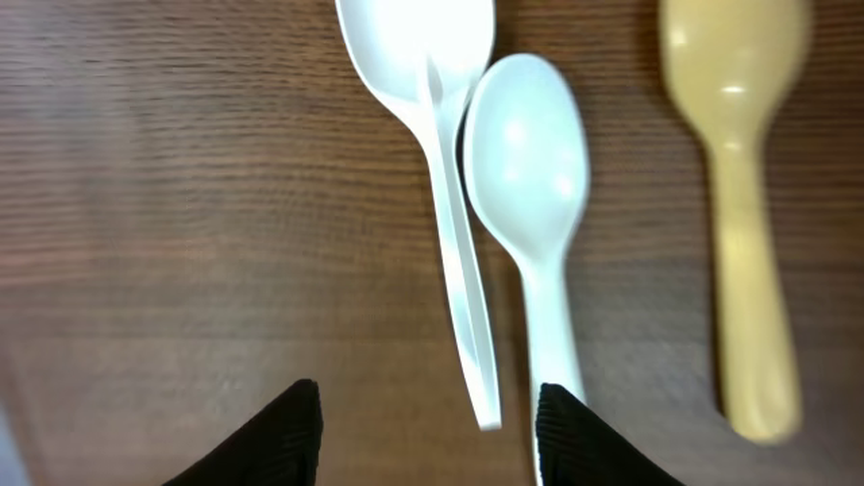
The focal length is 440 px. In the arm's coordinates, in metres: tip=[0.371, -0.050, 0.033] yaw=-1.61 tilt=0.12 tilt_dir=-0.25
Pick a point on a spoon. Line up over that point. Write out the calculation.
Spoon: at (733, 42)
Spot straight below the gripper: (424, 303)
Error right in the picture ~ 0.076 m
Error up in the picture ~ 0.076 m
Picture right, in the arm's axes = (cos(yaw), sin(yaw)) = (cos(-1.61), sin(-1.61)) = (-0.039, -0.999)
Picture up, in the arm's axes = (-sin(yaw), cos(yaw)) = (0.999, -0.039)
Move = error right * picture right + error up * picture up = 0.076 * (-0.039, -0.999) + 0.076 * (0.999, -0.039) = (0.073, -0.079) m
New position = tip + move = (0.371, -0.050) + (0.073, -0.079) = (0.444, -0.129) m
Length of the move = sqrt(0.073**2 + (-0.079)**2) = 0.108 m
Lined up already (within 0.02 m)? 0.108 >= 0.02, so no
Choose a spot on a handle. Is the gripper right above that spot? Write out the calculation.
Handle: at (758, 355)
Spot straight below the gripper: (424, 303)
Error right in the picture ~ 0.109 m
Error up in the picture ~ -0.017 m
Picture right, in the arm's axes = (cos(yaw), sin(yaw)) = (cos(-1.61), sin(-1.61)) = (-0.039, -0.999)
Picture up, in the arm's axes = (-sin(yaw), cos(yaw)) = (0.999, -0.039)
Move = error right * picture right + error up * picture up = 0.109 * (-0.039, -0.999) + (-0.017) * (0.999, -0.039) = (-0.021, -0.108) m
New position = tip + move = (0.371, -0.050) + (-0.021, -0.108) = (0.350, -0.158) m
Length of the move = sqrt((-0.021)**2 + (-0.108)**2) = 0.110 m
Lined up (within 0.02 m)? 0.110 >= 0.02, so no
